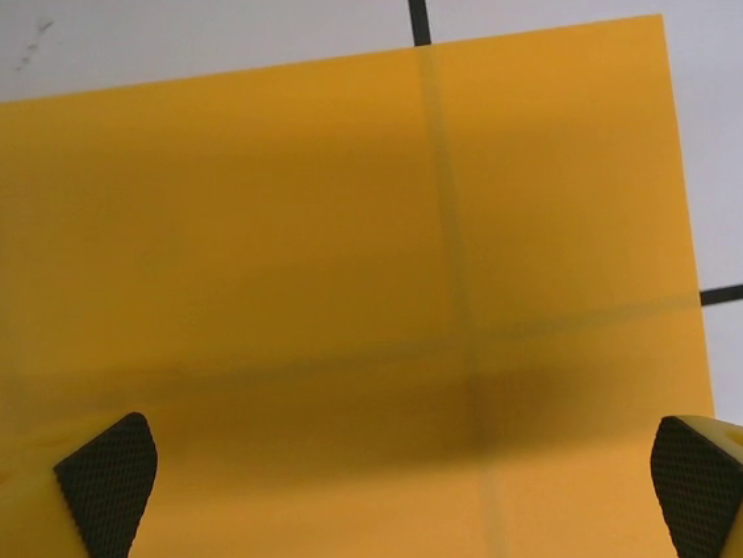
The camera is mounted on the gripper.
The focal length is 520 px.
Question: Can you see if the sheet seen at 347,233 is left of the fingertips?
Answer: yes

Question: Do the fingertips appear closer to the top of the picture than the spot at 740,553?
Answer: yes

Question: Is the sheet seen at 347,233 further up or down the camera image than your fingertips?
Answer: up

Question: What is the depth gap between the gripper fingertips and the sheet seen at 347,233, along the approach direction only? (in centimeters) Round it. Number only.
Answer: 4

